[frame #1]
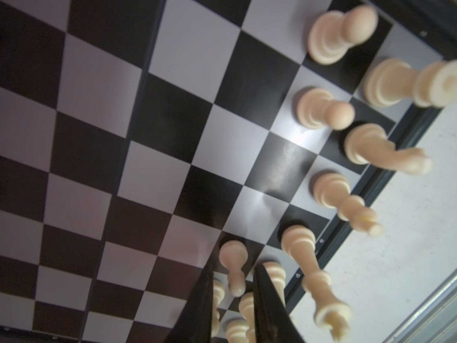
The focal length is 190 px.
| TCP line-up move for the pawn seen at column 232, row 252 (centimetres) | right by 0.2, then up by 0.6 |
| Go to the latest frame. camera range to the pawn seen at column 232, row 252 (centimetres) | 10.2 |
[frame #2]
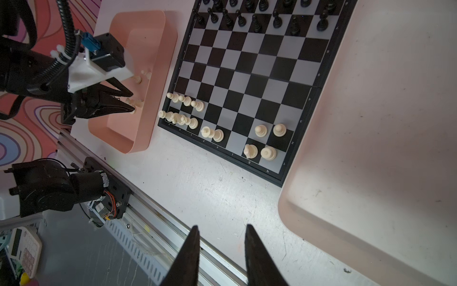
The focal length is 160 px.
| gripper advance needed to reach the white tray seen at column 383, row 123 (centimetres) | 10.5 |
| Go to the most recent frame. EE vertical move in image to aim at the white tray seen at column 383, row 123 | up |
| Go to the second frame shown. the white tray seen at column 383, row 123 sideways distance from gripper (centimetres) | right by 18.6 |
